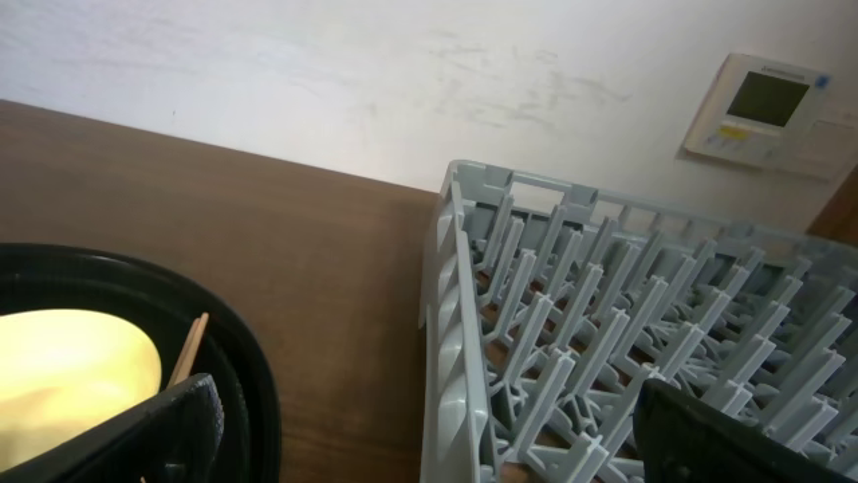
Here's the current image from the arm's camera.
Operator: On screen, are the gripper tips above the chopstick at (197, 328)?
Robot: No.
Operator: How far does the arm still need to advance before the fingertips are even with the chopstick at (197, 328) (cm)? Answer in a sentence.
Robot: Along the gripper's pointing direction, the chopstick at (197, 328) lies ahead of the fingertips by 17.4 cm.
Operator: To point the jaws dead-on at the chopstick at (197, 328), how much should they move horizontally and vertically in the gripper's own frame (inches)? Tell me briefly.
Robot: Shift 6.2 in left and 4.3 in down.
